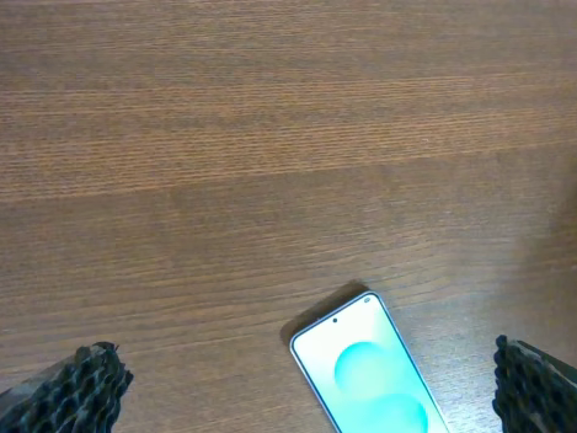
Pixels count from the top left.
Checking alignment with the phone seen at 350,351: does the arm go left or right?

right

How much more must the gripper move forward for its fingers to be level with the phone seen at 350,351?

5.3 in

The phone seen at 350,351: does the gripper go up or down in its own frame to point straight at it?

down

